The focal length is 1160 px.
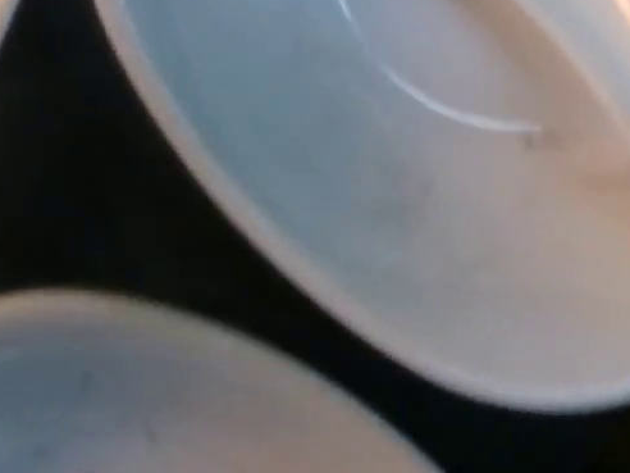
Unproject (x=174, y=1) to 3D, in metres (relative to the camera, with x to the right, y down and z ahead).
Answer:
(-0.020, -0.033, 0.165)

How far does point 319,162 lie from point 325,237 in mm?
13

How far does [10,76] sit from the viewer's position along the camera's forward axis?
18.3 cm

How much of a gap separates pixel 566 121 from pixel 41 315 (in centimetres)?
8.8

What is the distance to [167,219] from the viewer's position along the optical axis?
0.620 feet

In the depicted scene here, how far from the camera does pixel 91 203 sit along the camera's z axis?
0.617 feet

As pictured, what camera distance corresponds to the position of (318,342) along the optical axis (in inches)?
7.71

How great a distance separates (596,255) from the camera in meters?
0.187

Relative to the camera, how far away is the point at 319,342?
0.642 feet

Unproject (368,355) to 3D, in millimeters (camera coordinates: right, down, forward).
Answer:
(9, 20, 197)

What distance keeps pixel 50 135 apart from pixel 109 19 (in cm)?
3.3

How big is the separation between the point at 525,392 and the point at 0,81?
0.310 ft

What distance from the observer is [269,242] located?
0.562 ft

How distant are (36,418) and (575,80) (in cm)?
10.2

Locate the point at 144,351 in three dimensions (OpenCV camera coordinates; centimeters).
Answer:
(-2.5, 1.7, 16.9)

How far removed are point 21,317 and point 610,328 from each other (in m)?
0.088

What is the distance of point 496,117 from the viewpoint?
7.49 inches

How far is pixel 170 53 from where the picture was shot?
16.4 centimetres
